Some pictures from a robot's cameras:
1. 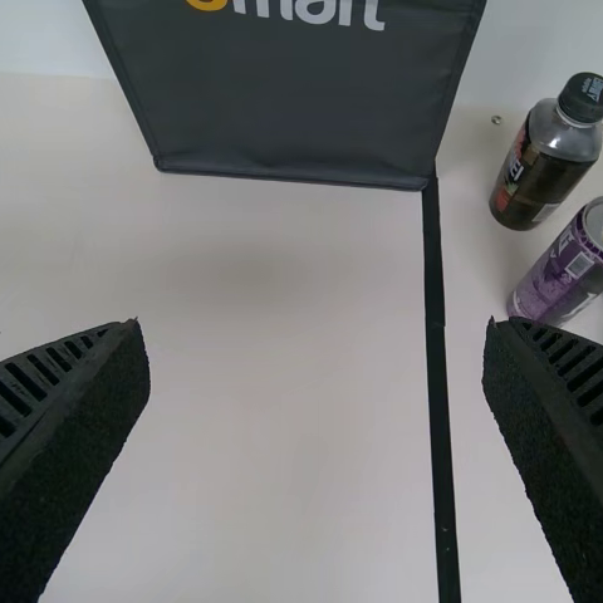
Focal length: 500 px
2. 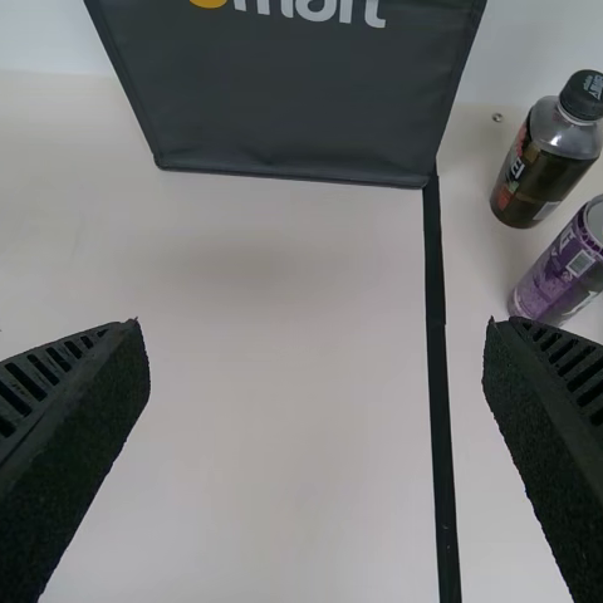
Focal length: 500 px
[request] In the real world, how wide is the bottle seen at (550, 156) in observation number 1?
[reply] 7 cm
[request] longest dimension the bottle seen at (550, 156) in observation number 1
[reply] 17 cm
